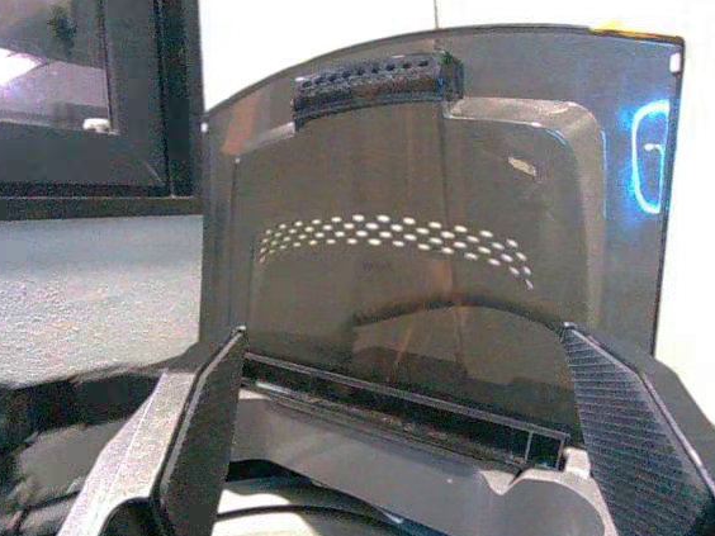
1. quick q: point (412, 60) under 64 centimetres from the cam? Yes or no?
Yes.
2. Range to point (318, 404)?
44.7 centimetres, roughly.
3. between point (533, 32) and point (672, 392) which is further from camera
Point (533, 32) is further away.
